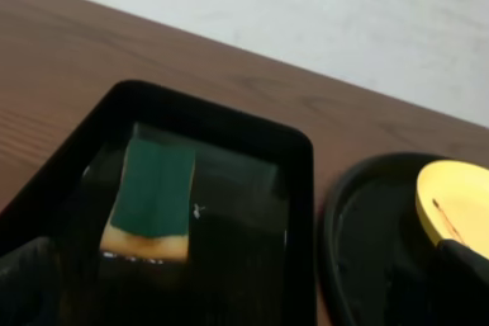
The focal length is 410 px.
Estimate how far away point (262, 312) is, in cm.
26.7
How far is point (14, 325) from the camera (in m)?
0.079
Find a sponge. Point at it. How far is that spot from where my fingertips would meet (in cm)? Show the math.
Where the fingertips would meet: at (242, 260), depth ≈ 9.5 cm
Sponge: at (147, 223), depth ≈ 26.7 cm
Ahead = object depth - fingertip depth = 26.7 - 9.5 = 17.2 cm
Right of the fingertips ≈ -6.3 cm
Down from the fingertips ≈ 3.7 cm
Distance = √(ahead² + right² + down²) = √(17.2² + (-6.3)² + 3.7²) = 18.7 cm
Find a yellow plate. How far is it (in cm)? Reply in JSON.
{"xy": [479, 209], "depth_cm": 42.9}
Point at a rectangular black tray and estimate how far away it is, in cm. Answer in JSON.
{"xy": [237, 296], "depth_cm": 27.2}
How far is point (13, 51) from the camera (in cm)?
44.5
